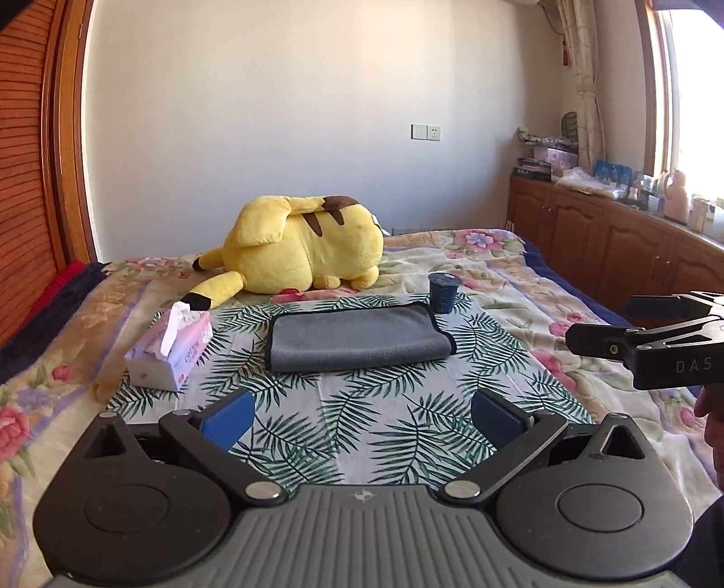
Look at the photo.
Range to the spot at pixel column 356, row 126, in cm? 153 cm
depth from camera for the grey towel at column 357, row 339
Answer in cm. 54 cm
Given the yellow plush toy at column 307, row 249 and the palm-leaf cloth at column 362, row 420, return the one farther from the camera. The yellow plush toy
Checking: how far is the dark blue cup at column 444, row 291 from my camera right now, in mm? 636 mm
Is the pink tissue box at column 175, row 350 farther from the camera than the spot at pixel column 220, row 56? No
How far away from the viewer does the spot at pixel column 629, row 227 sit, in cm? 104 cm
